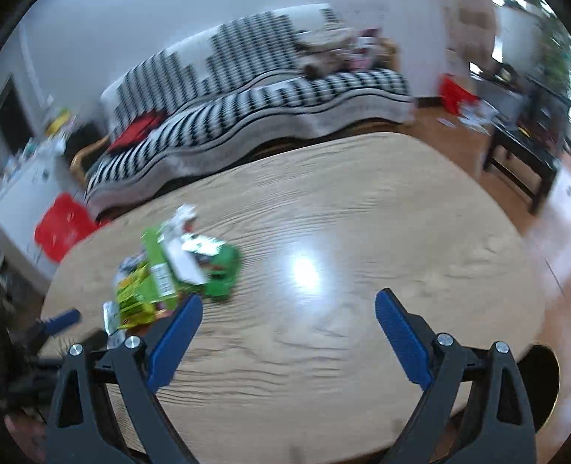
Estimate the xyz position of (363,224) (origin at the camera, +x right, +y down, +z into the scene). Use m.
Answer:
(0.109, -0.010, 0.305)

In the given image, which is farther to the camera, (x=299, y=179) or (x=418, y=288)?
(x=299, y=179)

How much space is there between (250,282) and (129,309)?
6.75 inches

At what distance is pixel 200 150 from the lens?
2.629ft

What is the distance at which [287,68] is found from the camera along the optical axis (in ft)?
3.363

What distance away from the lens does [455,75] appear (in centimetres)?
122.5

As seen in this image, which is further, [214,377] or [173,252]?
[173,252]

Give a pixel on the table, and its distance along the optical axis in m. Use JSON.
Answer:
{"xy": [363, 218], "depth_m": 0.312}

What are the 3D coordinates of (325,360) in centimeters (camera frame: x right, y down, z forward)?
(4.0, 12.9, 20.3)

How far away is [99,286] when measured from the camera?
0.363 meters

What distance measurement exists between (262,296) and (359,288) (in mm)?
115

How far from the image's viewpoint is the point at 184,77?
1.000 metres

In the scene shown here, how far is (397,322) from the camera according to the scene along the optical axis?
0.086 m

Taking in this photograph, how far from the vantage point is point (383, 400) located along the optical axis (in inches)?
6.23

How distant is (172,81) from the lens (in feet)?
3.278

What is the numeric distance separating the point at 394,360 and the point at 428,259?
130 millimetres

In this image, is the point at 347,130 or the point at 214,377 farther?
the point at 347,130

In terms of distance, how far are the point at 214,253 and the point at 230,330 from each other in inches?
4.61
